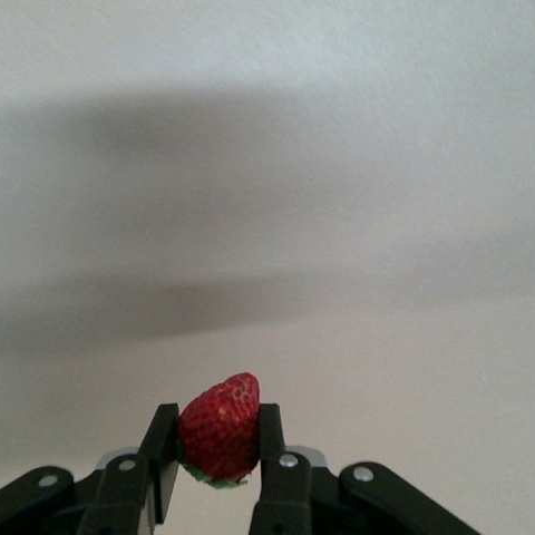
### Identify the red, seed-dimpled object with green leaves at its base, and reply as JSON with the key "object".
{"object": "strawberry"}

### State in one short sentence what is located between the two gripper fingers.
A strawberry is between the two gripper fingers.

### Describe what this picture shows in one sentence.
A black two-fingered gripper holds a red strawberry in front of a plain, pale surface with soft shadows.

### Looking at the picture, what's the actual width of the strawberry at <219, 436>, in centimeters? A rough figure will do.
about 3 centimeters

